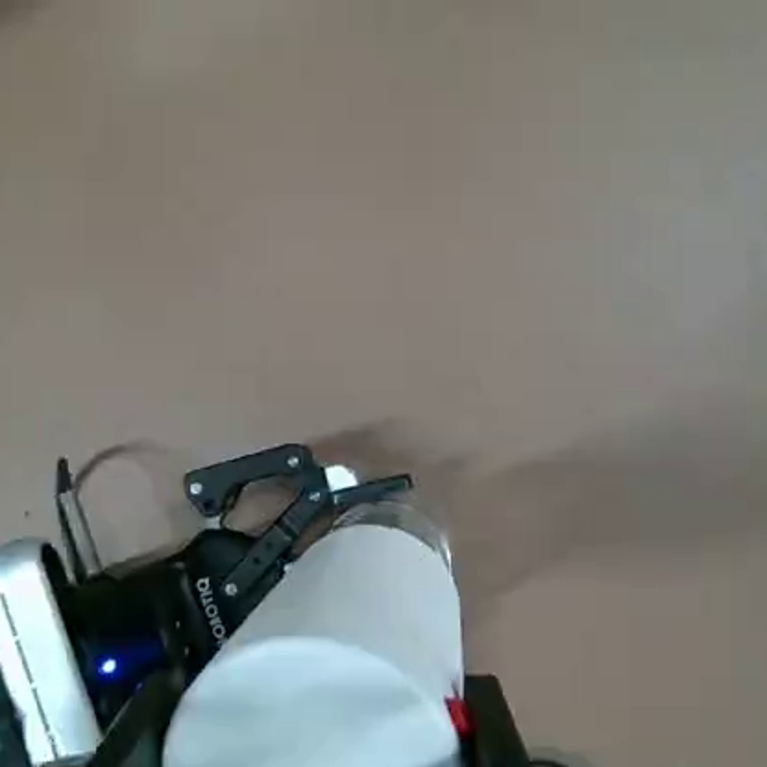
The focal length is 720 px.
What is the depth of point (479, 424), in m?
0.369
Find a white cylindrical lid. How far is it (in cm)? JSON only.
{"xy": [311, 766], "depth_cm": 12.3}
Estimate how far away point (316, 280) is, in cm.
38.0
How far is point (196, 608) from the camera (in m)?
0.312
